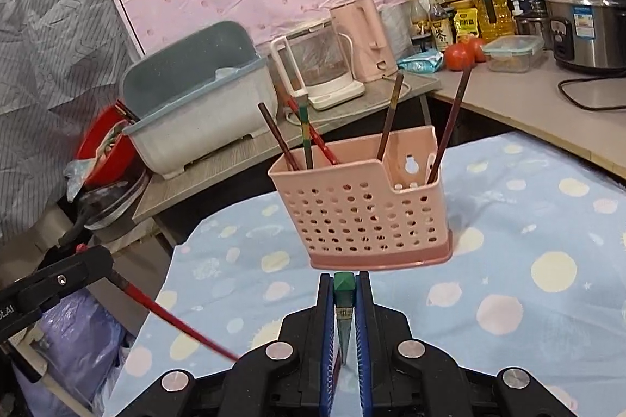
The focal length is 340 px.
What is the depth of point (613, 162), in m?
0.364
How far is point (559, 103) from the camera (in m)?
0.546
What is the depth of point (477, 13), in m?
0.873
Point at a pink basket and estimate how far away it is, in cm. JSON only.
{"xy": [365, 212], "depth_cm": 36.6}
